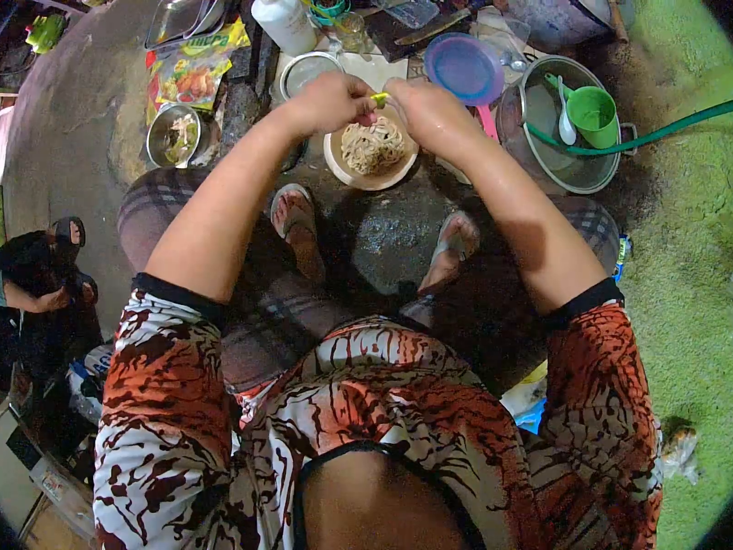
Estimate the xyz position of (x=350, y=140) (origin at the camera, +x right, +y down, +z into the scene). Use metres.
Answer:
(-0.039, -0.339, 0.656)

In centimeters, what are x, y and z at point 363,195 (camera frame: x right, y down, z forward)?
(-0.7, -19.8, 68.7)

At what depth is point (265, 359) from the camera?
0.35 m

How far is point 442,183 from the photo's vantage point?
2.303ft

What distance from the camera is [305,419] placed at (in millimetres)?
199

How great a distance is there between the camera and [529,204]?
247mm

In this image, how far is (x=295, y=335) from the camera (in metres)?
0.37

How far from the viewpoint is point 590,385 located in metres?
0.17

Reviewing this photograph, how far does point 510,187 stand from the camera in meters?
0.25

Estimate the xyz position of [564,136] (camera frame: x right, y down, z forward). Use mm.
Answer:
(488, -335, 501)

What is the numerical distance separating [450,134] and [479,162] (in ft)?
0.14

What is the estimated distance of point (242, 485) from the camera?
0.14 m

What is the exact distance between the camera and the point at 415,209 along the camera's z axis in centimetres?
67.7
